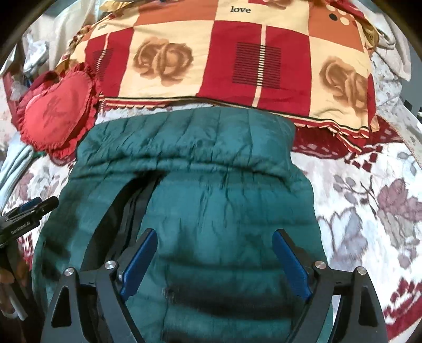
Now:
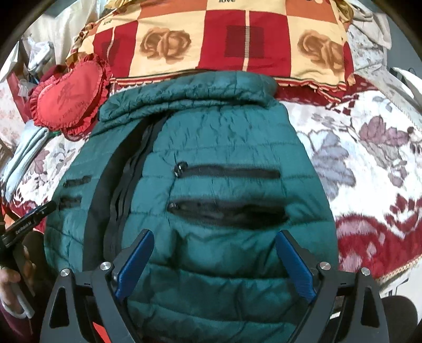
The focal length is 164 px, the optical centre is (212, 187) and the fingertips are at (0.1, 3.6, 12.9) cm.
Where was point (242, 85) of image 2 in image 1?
[260, 150]
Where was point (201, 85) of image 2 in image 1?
[201, 143]
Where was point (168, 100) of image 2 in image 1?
[157, 157]
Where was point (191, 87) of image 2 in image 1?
[187, 145]
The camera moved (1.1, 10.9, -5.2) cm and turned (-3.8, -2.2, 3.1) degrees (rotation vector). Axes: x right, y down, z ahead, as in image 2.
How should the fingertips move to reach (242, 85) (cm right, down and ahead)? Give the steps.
Match in image 1: (260, 150)
Lens distortion: too large to triangulate
Depth ≈ 23.0 cm
Right of the camera ≈ 5.0 cm
Down from the camera ≈ -16.9 cm
From the fingertips = (right, down, depth) − fingertips = (5.0, -16.9, 23.0) − (0.1, 3.6, 12.9) = (4.9, -20.5, 10.1) cm
Between the fingers? no
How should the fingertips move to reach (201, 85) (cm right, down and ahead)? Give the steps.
Match in image 1: (201, 143)
Lens distortion: too large to triangulate
Depth ≈ 24.6 cm
Right of the camera ≈ -2.0 cm
Down from the camera ≈ -17.8 cm
From the fingertips = (right, down, depth) − fingertips = (-2.0, -17.8, 24.6) − (0.1, 3.6, 12.9) = (-2.1, -21.4, 11.7) cm
Between the fingers? no
